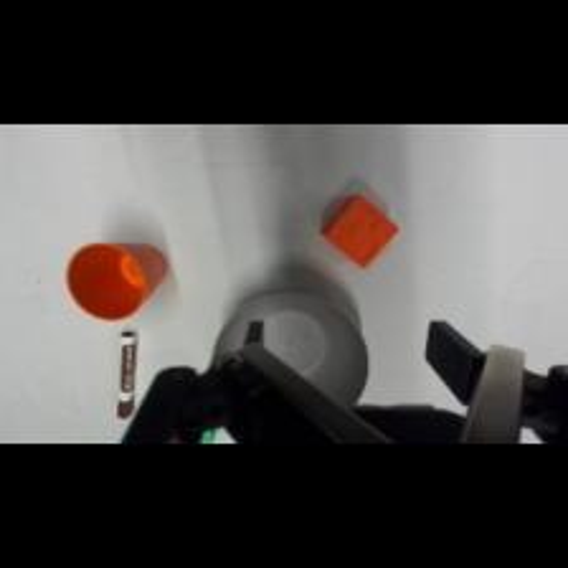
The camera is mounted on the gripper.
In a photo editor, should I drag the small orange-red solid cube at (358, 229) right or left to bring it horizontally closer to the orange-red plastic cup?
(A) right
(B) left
B
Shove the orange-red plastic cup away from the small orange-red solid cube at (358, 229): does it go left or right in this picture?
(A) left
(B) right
A
